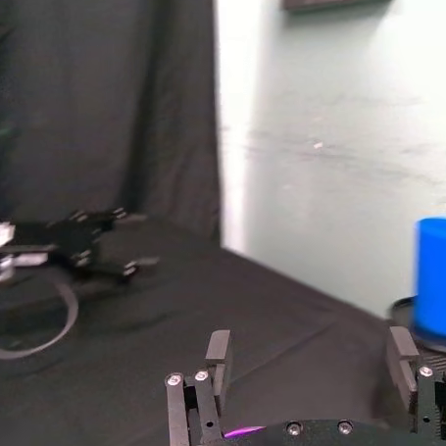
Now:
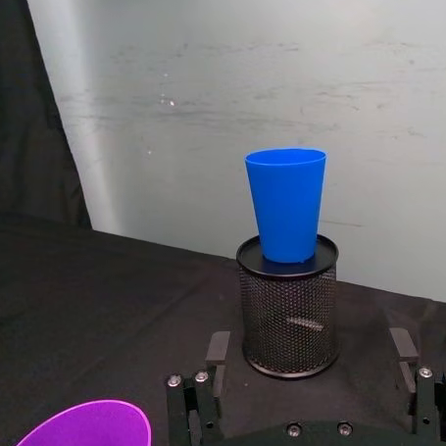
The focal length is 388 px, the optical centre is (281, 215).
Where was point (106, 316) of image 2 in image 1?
[242, 336]
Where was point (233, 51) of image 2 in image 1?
[388, 105]
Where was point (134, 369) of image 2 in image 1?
[266, 396]
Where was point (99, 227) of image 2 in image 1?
[227, 245]
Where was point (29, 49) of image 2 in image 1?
[209, 86]
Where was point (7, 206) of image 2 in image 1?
[162, 213]
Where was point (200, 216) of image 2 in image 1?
[323, 254]
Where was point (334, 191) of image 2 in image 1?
out of view
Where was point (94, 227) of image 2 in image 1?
[223, 244]
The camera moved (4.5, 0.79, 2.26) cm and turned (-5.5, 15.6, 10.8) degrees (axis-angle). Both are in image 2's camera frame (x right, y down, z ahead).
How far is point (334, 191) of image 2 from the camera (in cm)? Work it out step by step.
Same point in image 1: out of view, so can't triangulate
Depth ~ 75.0 cm
